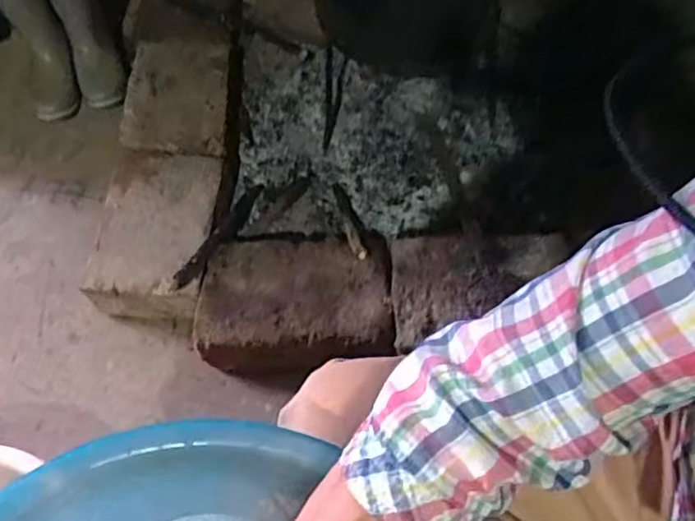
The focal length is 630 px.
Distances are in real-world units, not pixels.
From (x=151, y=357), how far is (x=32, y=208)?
0.383 m

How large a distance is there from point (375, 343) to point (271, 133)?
1.719ft

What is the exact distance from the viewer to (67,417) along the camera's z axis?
0.909m

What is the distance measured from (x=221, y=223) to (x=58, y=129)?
0.536m

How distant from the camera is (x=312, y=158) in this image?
1.164 m

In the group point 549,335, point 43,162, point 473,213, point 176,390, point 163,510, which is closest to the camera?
point 549,335

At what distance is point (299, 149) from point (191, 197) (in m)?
0.255

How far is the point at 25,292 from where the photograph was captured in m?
1.021

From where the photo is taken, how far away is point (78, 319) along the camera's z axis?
39.60 inches

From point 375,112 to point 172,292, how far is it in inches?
19.98

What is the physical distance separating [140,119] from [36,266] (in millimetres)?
305

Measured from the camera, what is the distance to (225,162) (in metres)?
1.064

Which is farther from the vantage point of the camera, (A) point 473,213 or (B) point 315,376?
(A) point 473,213

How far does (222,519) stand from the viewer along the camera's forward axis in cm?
46.3

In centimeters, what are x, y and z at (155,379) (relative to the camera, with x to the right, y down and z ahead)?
(-27.7, 17.1, 91.1)

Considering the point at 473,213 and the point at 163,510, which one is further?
the point at 473,213

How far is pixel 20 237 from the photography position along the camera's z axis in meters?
1.066

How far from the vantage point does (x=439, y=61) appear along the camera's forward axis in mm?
1172

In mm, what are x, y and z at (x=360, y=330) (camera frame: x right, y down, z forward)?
(18, 98, 884)

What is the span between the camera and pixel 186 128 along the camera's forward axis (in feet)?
3.555

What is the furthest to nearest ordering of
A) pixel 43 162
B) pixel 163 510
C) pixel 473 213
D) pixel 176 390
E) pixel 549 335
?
pixel 43 162
pixel 473 213
pixel 176 390
pixel 163 510
pixel 549 335

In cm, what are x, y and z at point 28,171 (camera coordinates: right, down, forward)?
(-60.5, -16.9, 119.6)

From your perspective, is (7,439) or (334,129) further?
(334,129)
